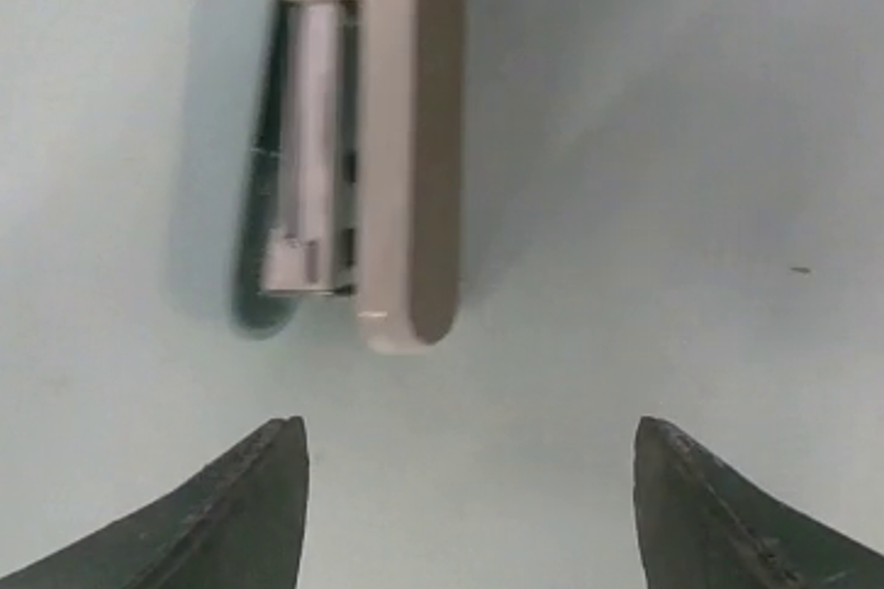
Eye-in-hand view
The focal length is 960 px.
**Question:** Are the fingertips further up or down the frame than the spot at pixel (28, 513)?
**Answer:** Up

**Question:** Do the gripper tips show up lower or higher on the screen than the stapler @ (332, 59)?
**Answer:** Lower

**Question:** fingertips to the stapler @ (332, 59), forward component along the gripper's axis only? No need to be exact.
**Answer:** ~6 centimetres

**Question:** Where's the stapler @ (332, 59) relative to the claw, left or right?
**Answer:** Left

